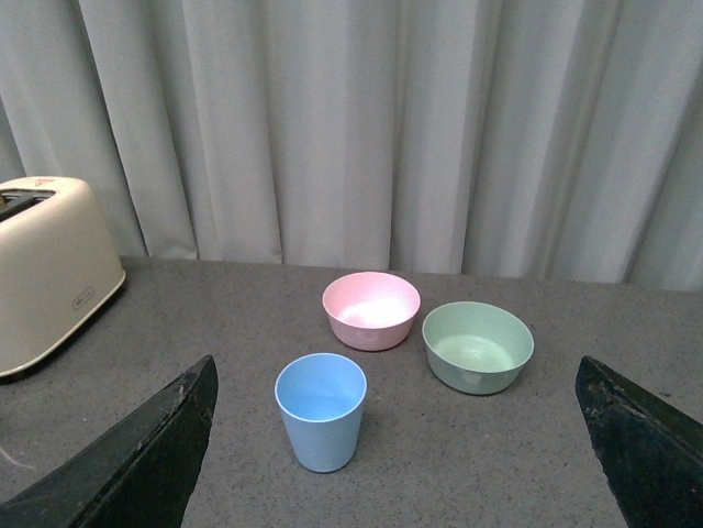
For the fingers to line up with the cup @ (x=321, y=387), the hand should shift 4 centimeters to the left.
The forward offset of the cup @ (x=321, y=387) from the gripper's fingertips along the approach axis is 22 centimeters.
